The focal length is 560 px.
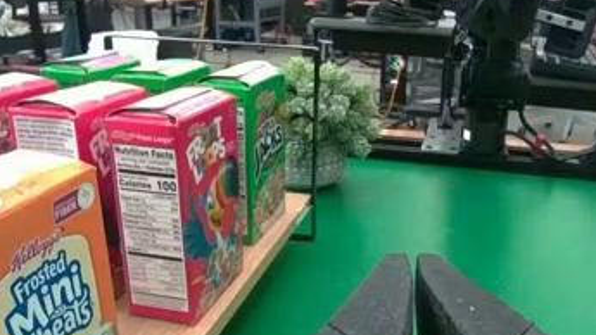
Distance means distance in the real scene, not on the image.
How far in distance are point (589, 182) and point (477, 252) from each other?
271 millimetres

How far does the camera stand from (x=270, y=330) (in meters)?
0.39

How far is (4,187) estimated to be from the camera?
197 millimetres

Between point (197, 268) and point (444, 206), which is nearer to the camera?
point (197, 268)

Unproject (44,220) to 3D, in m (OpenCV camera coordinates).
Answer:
(-0.085, 0.018, 0.199)

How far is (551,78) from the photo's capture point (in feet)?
3.44

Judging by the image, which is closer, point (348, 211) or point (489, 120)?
point (348, 211)

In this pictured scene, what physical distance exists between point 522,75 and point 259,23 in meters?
5.39

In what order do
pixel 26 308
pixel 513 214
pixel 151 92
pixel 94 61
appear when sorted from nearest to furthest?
1. pixel 26 308
2. pixel 151 92
3. pixel 94 61
4. pixel 513 214

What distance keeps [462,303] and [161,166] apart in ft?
0.77

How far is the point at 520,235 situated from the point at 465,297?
0.49m

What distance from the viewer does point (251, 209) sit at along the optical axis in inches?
16.28

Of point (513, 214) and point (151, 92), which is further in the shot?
point (513, 214)

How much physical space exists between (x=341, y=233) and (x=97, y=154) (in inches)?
10.90

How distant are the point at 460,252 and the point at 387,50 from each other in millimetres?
736

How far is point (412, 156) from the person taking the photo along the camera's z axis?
2.444 feet

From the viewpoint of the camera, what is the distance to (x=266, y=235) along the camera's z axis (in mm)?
439

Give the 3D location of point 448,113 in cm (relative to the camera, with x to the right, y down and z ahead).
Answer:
(23.7, -8.5, 86.0)

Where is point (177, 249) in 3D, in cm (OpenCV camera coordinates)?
(-6.3, 4.4, 30.6)

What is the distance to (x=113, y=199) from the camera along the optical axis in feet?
1.05

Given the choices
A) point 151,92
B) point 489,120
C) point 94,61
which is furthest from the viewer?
point 489,120

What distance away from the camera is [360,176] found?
69.0 cm

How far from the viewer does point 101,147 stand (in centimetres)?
32.4
